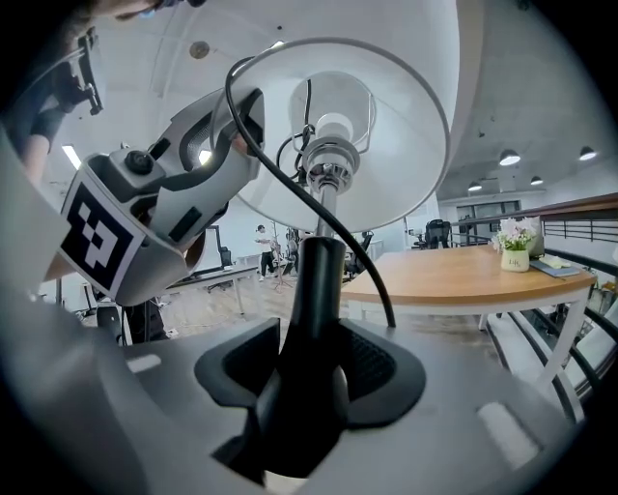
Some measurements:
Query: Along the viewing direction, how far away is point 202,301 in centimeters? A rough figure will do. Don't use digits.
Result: Two hundred forty-nine centimetres.
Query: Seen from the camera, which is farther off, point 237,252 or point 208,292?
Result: Point 237,252.
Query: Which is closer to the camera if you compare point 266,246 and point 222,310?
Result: Point 222,310.
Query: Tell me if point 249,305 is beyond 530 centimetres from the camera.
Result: No.
